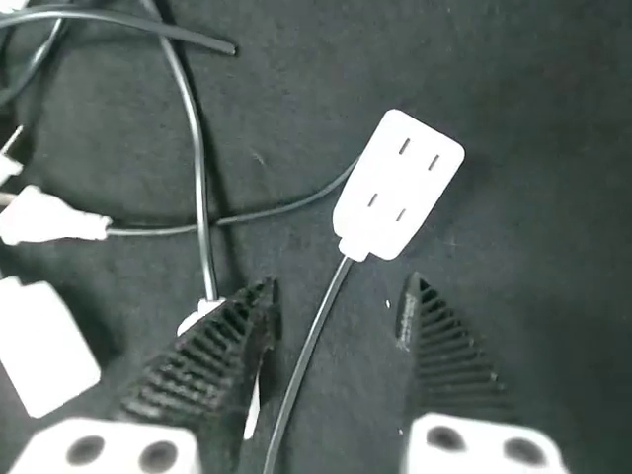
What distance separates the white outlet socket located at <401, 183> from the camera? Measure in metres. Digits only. 0.155
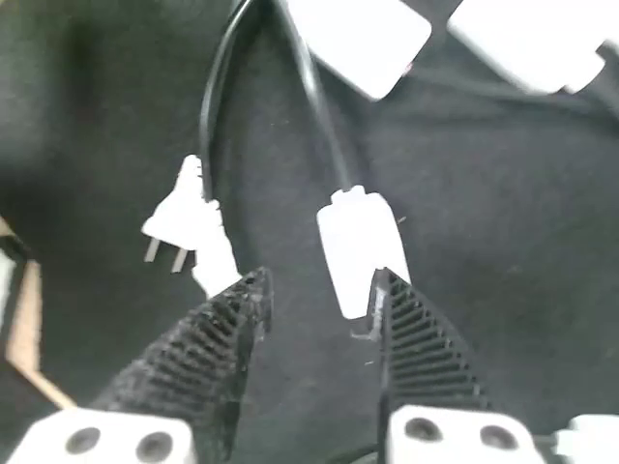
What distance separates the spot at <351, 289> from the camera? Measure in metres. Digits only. 0.190
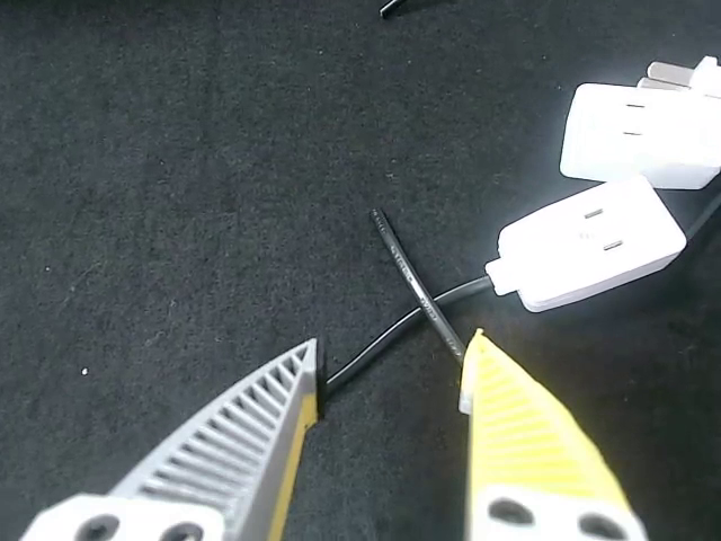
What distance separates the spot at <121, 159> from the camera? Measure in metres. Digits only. 0.226
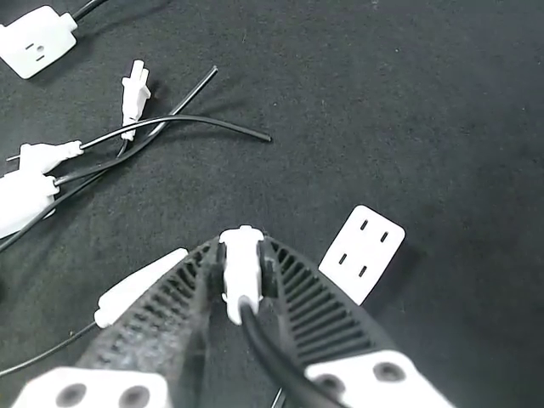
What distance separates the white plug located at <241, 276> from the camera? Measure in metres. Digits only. 0.119
